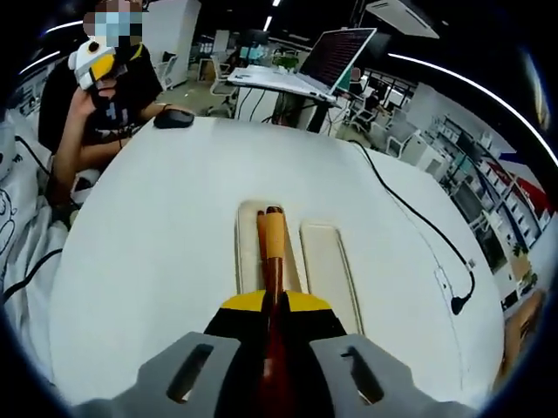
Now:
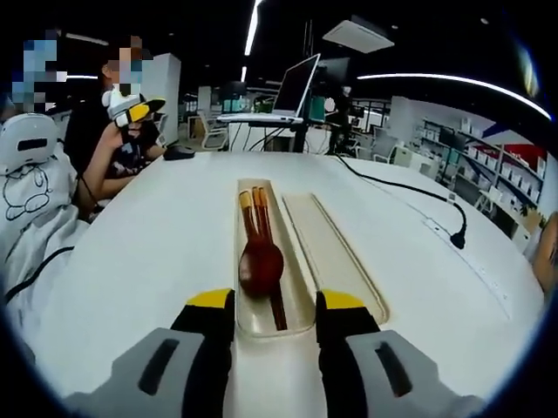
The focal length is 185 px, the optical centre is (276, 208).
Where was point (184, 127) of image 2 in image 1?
[195, 68]
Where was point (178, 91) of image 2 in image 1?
[193, 32]
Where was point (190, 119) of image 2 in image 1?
[202, 61]
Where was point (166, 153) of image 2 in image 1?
[158, 119]
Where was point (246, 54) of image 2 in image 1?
[274, 5]
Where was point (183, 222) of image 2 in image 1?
[170, 269]
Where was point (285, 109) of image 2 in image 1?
[313, 77]
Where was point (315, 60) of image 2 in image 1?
[367, 34]
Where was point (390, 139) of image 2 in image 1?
[408, 125]
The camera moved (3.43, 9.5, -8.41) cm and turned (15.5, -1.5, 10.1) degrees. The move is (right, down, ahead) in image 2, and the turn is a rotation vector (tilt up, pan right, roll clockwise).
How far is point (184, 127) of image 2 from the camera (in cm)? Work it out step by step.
Same point in image 1: (195, 68)
Lens distortion: too large to triangulate
Depth ≈ 469.2 cm
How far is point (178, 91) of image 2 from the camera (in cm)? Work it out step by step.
Same point in image 1: (193, 32)
Lens distortion: too large to triangulate
Depth ≈ 402.5 cm
